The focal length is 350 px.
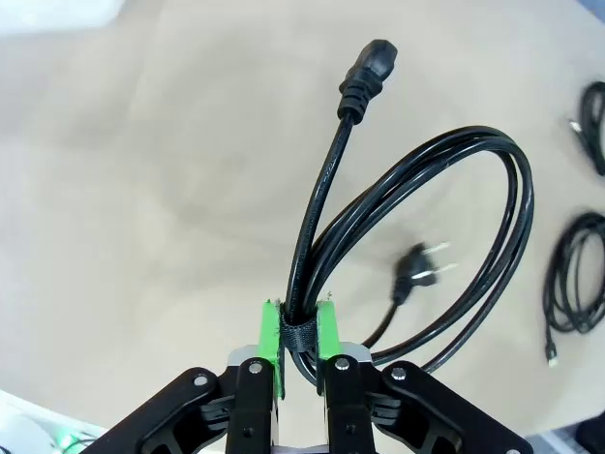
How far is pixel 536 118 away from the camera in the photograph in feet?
0.967

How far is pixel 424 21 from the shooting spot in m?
0.268

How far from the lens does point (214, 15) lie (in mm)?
247

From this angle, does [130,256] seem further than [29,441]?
No

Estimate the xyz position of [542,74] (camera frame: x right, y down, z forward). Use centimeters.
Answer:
(25.9, -16.6, 29.0)

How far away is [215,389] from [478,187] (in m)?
0.287

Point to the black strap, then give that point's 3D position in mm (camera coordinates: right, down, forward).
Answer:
[302,336], at (0, 49, 152)

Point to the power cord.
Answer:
(327, 171)

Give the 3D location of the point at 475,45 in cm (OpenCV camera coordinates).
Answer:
(16.6, -17.5, 27.7)

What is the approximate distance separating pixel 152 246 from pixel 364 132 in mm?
195

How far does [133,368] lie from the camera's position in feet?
0.909

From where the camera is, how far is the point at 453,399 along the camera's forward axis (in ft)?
0.289

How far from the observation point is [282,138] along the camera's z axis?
0.268 metres

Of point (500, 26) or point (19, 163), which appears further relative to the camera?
point (500, 26)

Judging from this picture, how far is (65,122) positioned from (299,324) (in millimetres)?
257

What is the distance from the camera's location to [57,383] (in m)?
0.269

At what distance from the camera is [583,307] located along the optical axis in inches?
13.25

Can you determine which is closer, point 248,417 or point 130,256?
point 248,417

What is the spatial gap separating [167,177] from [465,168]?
0.834 feet
